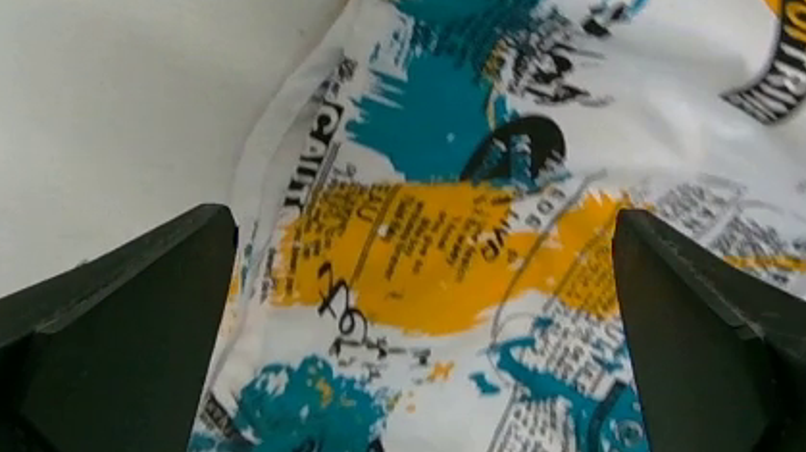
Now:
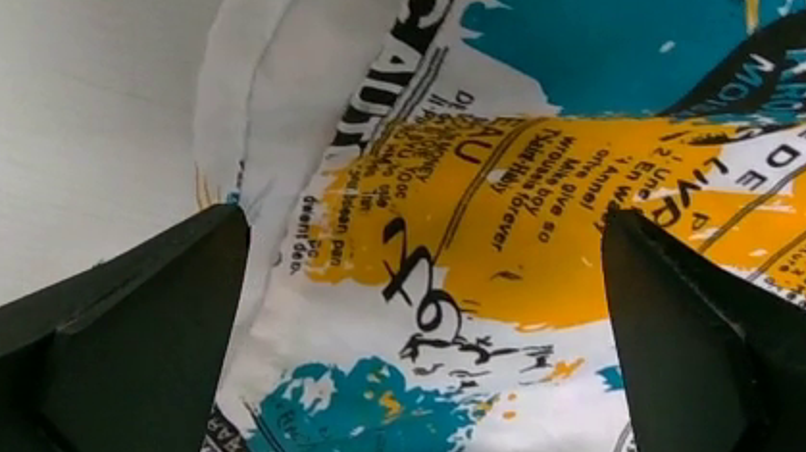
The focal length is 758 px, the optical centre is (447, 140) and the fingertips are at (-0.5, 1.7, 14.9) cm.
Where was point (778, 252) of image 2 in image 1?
[562, 280]
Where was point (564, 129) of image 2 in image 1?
[416, 195]
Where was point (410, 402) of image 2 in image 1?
[337, 387]
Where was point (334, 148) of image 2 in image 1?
[284, 209]
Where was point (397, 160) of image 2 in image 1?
[323, 221]
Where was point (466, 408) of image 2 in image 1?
[380, 403]
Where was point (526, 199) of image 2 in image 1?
[403, 246]
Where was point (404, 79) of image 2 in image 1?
[319, 160]
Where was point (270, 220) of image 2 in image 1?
[249, 266]
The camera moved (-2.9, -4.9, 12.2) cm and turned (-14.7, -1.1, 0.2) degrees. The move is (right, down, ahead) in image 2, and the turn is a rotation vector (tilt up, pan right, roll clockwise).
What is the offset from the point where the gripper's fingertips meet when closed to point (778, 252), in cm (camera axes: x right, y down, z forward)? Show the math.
Same point in image 1: (562, 280)
Lens distortion: small
Without the rotation = (562, 280) rotated by (14.7, 1.1, -0.2) degrees = (575, 84)
Disparity in x = 575 - 778 = -203 px
Pixels from centre = 575 - 447 = 128 px
Depth = (focal length * move right - pixels from centre * move ahead) / disparity = (758 * (-2.9) - 128 * 12.2) / (-203) = (-2198.2 - 1561.6) / (-203) = -3759.8 / (-203) = 18.5 cm
Right of the camera = (x - centre x) * depth / focal length = (778 - 447) * 18.5 / 758 = 8.1 cm
Down from the camera = (y - centre y) * depth / focal length = (252 - 140) * 18.5 / 758 = 2.7 cm
From the fingertips = (right, down, depth) - fingertips = (8.1, 2.7, 18.5) - (-0.5, 1.7, 14.9) = (8.6, 1.0, 3.6) cm
Would closing now pinch that exact spot? no
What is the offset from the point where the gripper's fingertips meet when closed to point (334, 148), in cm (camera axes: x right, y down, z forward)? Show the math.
Same point in image 1: (284, 209)
Lens distortion: small
Without the rotation = (284, 209) rotated by (14.7, 1.1, -0.2) degrees = (298, 14)
Disparity in y = 14 - 148 = -134 px
Pixels from centre = 14 - 140 = -126 px
Depth = (focal length * move down - pixels from centre * move ahead) / disparity = (758 * (-4.9) - (-126) * 12.2) / (-134) = (-3714.2 - (-1537.2)) / (-134) = -2177 / (-134) = 16.2 cm
Right of the camera = (x - centre x) * depth / focal length = (334 - 447) * 16.2 / 758 = -2.4 cm
Down from the camera = (y - centre y) * depth / focal length = (148 - 140) * 16.2 / 758 = 0.2 cm
From the fingertips = (right, down, depth) - fingertips = (-2.4, 0.2, 16.2) - (-0.5, 1.7, 14.9) = (-1.9, -1.5, 1.3) cm
Would closing now pinch that exact spot? no
